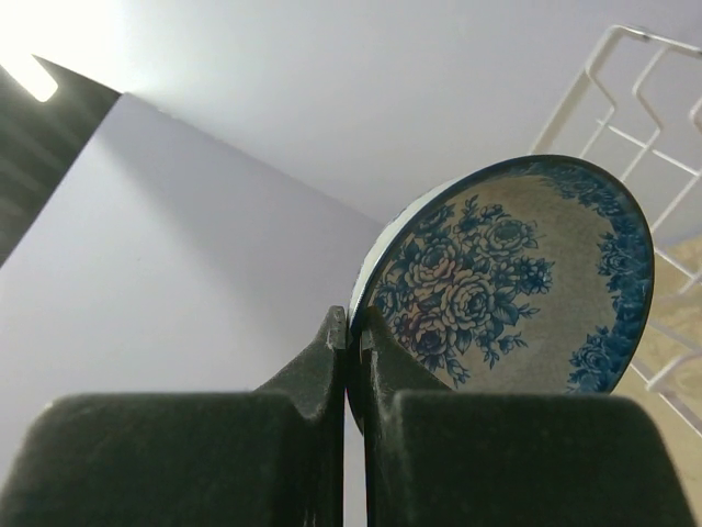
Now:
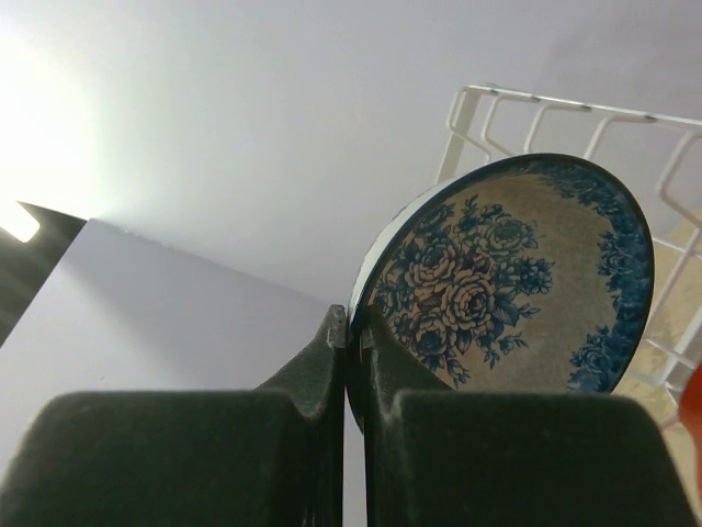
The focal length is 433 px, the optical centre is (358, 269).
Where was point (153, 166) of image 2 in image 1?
[207, 48]
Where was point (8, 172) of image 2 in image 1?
[38, 28]
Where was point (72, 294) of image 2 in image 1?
[107, 173]
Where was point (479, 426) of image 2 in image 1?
on the gripper
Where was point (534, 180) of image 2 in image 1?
moved
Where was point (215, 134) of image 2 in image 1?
[288, 25]
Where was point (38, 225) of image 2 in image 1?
[56, 85]
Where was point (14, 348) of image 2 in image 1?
[50, 219]
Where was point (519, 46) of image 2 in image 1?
out of view
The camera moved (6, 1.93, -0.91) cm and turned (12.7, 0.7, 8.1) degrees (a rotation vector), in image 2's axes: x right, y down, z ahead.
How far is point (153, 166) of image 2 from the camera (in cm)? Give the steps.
In image 1: (207, 48)
Lens distortion: small
Without the rotation = (207, 48) rotated by (-12.7, -0.7, -8.1) degrees = (192, 179)
Parallax in x = 192 - 153 = 39 px
Pixels from centre = 192 - 358 = -166 px
Depth = (focal length · move right - pixels from centre · move ahead) / parallax = (433 · 6 - (-166) · (-0.91)) / 39 = (2598 - 151.06) / 39 = 2446.94 / 39 = 62.7 cm
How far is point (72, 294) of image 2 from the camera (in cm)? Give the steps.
In image 1: (107, 173)
Lens distortion: small
Without the rotation = (107, 173) rotated by (-12.7, -0.7, -8.1) degrees = (100, 306)
Parallax in x = 100 - 72 = 28 px
Pixels from centre = 100 - 358 = -258 px
Depth = (focal length · move right - pixels from centre · move ahead) / parallax = (433 · 6 - (-258) · (-0.91)) / 28 = (2598 - 234.78) / 28 = 2363.22 / 28 = 84.4 cm
